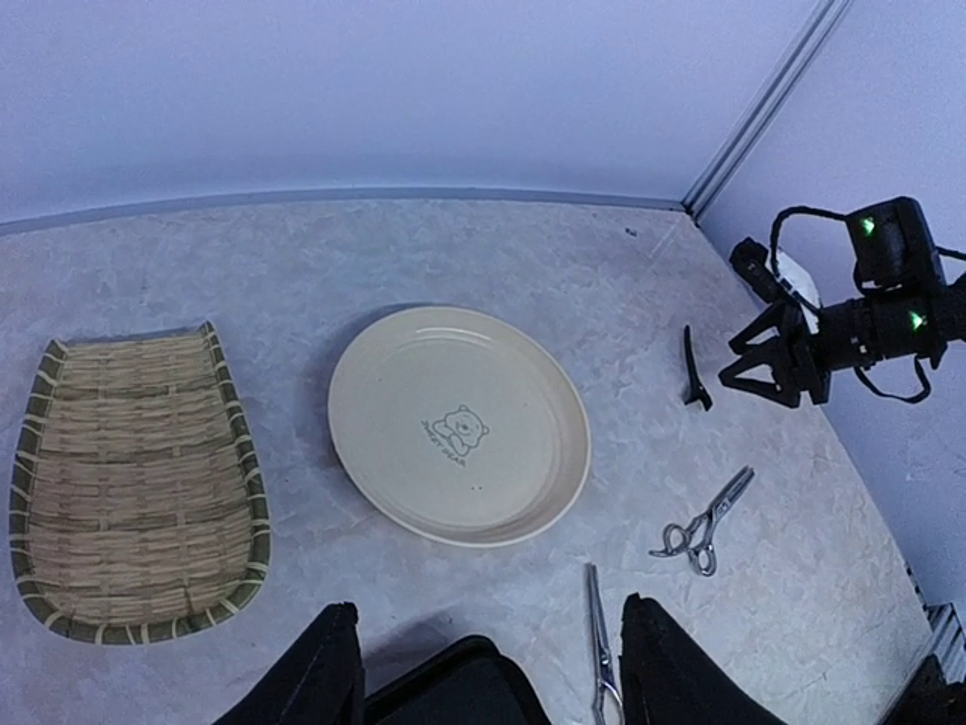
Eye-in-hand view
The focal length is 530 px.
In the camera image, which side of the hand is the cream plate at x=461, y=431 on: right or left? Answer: left
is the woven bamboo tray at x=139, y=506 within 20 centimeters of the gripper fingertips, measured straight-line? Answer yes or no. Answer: no
